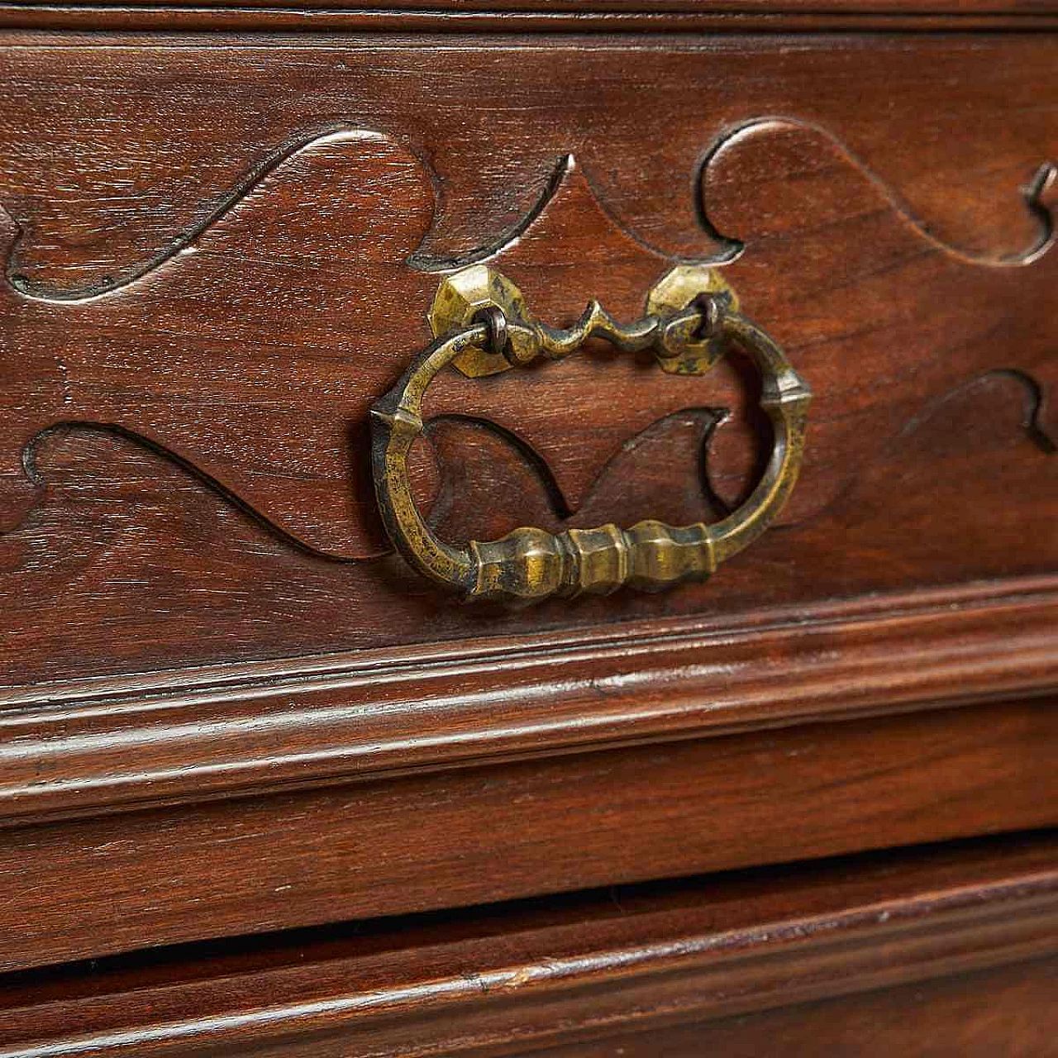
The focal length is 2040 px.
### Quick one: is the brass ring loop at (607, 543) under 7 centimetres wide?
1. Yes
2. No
2.

